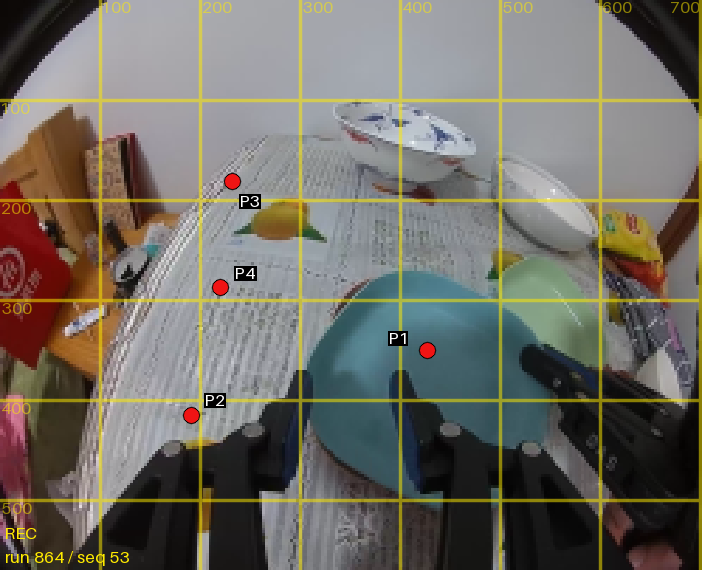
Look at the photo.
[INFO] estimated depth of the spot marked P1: 174 mm
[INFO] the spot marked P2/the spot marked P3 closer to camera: The spot marked P2
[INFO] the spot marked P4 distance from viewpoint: 205 mm
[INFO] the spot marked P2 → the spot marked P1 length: 162 mm
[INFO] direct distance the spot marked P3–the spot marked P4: 163 mm
